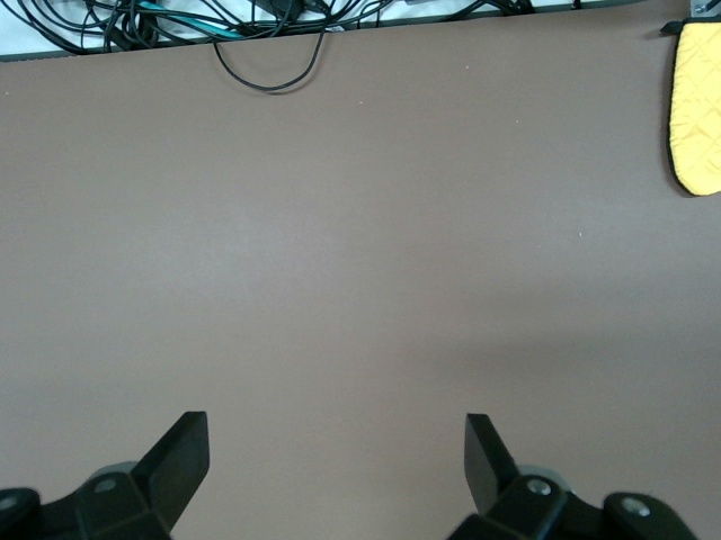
Q1. Is pixel column 49, row 424 less than 30 cm out from the lens? Write 1 for yes and 0 for no.
A1. 0

Q2. Camera distance of pixel column 238, row 203? Tell me briefly.
A2. Maybe 62.6 cm.

Q3. What distance is pixel column 551, row 73 from the camera at? Tell me briefly.
A3. 60.3 cm.

Q4. What depth does the camera see pixel column 232, row 354 at? Tell me briefly.
A4. Looks like 62.9 cm.

Q5. Looking at this photo, what's the depth of pixel column 79, row 57? Tell me briefly.
A5. 63.5 cm from the camera.

Q6. Could you work out the distance between pixel column 119, row 281 and pixel column 79, row 57? Tell me briefly.
A6. About 33.4 cm, straight-line.

